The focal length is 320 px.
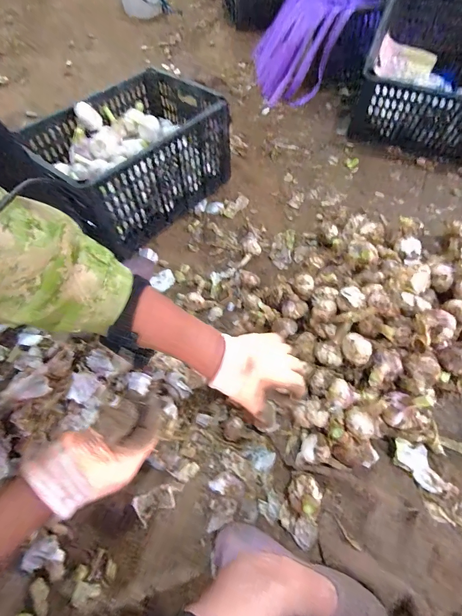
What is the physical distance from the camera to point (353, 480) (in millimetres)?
523

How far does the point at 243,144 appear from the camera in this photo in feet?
3.492

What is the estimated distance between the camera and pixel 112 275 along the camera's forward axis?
0.339 metres

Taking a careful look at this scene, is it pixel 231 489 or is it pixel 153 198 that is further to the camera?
pixel 153 198

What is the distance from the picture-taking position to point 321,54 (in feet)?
3.825

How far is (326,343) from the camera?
591 mm

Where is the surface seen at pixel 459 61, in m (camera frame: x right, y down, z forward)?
(0.776, -0.837, 1.093)

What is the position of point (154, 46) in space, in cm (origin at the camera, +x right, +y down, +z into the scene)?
(-34.7, -119.3, 146.8)

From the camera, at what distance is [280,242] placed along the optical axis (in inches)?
32.68

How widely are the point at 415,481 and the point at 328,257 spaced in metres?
0.453

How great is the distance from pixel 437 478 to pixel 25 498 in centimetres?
59.5

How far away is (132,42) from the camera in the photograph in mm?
1495

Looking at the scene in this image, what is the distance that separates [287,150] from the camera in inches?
41.69

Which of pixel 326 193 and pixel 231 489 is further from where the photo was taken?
pixel 326 193

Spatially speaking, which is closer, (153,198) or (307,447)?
(307,447)

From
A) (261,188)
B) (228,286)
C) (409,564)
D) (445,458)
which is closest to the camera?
(409,564)

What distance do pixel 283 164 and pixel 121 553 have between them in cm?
104.8

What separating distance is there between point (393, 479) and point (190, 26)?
2168mm

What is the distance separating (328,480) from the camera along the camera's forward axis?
53.4 centimetres

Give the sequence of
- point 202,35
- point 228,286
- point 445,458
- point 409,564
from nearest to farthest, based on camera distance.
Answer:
point 409,564 < point 445,458 < point 228,286 < point 202,35

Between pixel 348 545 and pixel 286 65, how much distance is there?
1.592 metres

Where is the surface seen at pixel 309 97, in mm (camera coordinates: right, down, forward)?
(277, -738, 1131)

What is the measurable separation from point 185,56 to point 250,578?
5.655 ft
